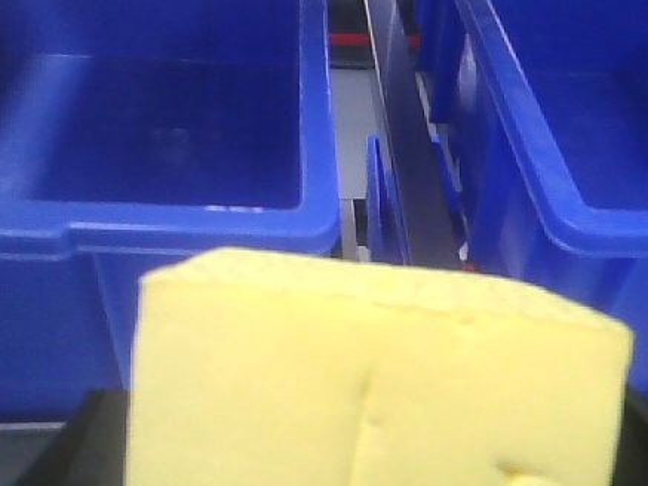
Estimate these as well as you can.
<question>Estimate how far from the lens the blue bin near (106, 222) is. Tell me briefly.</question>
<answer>Roughly 11.8 inches.</answer>
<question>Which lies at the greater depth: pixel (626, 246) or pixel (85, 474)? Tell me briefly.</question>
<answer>Probably pixel (626, 246).</answer>
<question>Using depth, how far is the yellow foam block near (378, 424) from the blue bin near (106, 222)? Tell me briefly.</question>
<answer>Just about 9.4 inches.</answer>
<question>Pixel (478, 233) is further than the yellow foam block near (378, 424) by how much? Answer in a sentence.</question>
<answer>Pixel (478, 233) is 15.7 inches farther back.</answer>
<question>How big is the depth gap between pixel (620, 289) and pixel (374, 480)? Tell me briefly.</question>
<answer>10.1 inches behind.</answer>
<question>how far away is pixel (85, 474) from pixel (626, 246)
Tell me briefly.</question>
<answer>Roughly 10.9 inches in a straight line.</answer>
